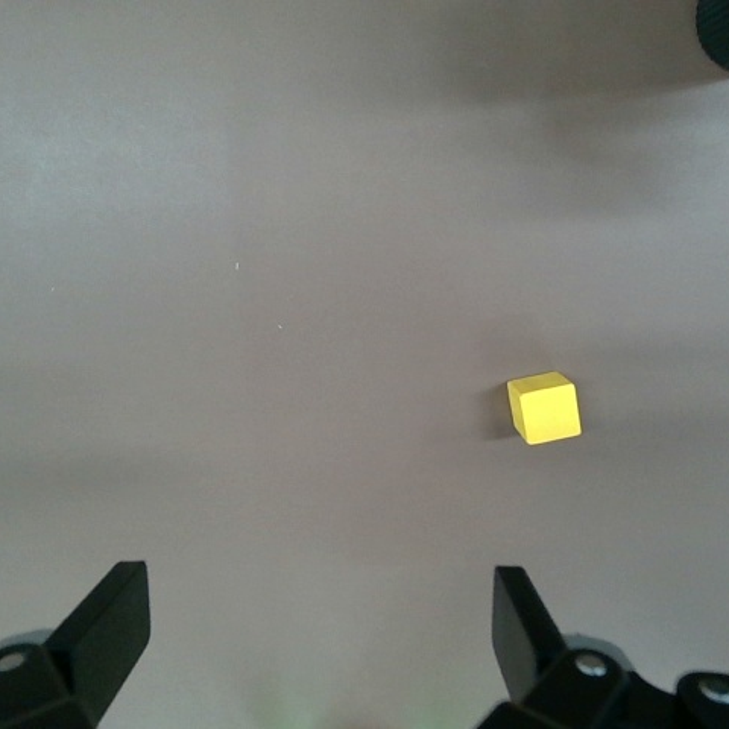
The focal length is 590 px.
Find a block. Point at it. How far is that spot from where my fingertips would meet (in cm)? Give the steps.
Where the fingertips would meet: pixel (326, 580), depth ≈ 16.4 cm
Block: pixel (541, 398), depth ≈ 51.7 cm
Forward = object depth - fingertip depth = 51.7 - 16.4 = 35.3 cm
Right of the fingertips ≈ 16.6 cm
Down from the fingertips ≈ -3.2 cm
Total distance = sqrt(forward^2 + right^2 + down^2) = sqrt(35.3^2 + 16.6^2 + (-3.2)^2) = 39.1 cm
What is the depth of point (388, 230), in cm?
52.8
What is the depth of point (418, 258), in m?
0.534
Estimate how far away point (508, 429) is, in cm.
57.2
